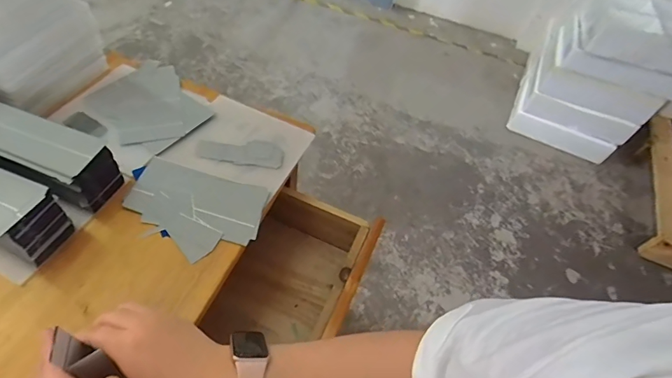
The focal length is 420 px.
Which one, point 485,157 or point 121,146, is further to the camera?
point 485,157

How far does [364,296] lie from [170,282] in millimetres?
945

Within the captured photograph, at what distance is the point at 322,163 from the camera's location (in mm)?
1581

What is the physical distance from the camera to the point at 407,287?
1349mm

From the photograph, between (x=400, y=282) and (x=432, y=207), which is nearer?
(x=400, y=282)

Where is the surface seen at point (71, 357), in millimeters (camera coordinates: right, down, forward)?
(-210, 134, 316)

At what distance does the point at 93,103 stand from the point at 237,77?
141.4 cm

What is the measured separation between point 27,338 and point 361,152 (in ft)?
4.50

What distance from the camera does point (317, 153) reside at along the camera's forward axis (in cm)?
163.5

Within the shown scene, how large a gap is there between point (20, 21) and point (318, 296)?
52.5 centimetres

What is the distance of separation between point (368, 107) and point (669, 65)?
3.278 ft

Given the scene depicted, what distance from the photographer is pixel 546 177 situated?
66.69 inches

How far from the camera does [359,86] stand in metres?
1.97

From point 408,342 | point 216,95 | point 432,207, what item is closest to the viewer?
point 408,342

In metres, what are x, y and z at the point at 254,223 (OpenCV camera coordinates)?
(-0.096, 0.041, 0.480)

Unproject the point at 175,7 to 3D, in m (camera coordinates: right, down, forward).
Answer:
(-0.847, -0.961, 2.132)

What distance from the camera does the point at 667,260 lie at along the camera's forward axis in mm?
1444

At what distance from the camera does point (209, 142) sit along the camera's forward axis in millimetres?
546

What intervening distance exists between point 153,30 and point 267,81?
0.70 meters

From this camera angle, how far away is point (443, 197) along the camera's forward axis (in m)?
1.57

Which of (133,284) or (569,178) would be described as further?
(569,178)

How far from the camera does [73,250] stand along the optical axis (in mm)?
434

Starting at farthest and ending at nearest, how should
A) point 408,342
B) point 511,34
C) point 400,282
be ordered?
point 511,34 > point 400,282 > point 408,342
